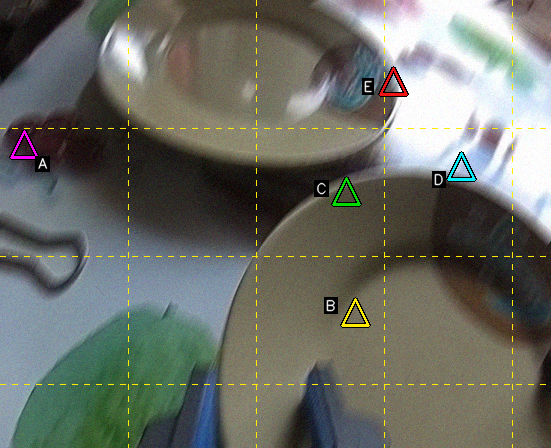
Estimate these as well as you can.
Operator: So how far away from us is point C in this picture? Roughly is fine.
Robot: Close to 6 inches.
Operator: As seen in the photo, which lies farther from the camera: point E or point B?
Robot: Point E, by depth.
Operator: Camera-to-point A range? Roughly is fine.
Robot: Somewhere near 7 inches.
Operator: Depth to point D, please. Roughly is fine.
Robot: 9 inches from the camera.
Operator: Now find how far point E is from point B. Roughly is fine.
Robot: Roughly 5 inches.
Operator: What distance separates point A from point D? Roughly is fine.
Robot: Around 8 inches, point to point.
